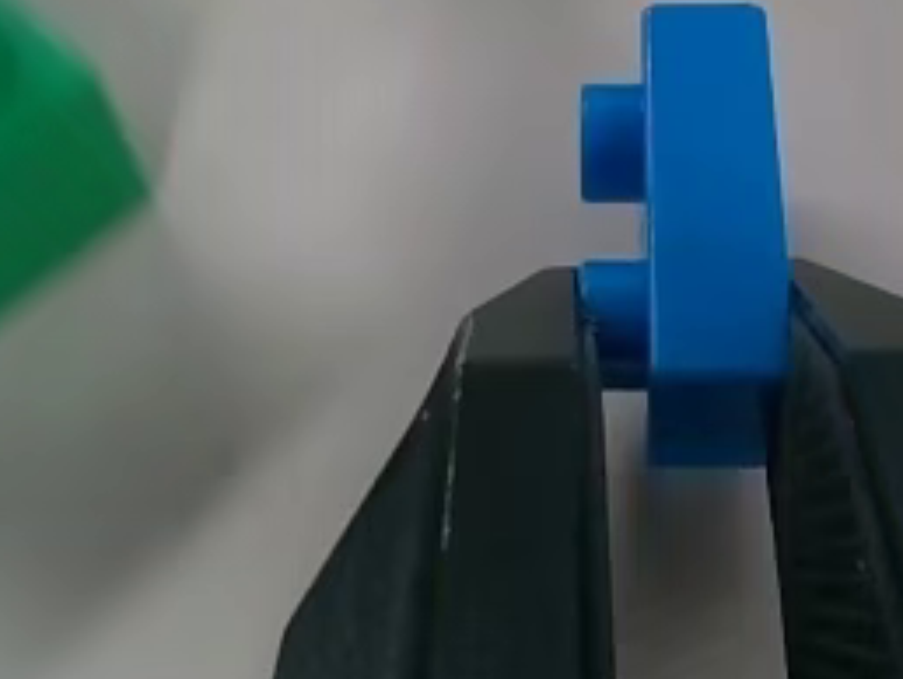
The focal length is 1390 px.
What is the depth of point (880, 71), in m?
0.125
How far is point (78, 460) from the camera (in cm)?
10.4
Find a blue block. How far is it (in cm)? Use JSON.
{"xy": [691, 316], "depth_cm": 8.7}
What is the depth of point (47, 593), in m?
0.099
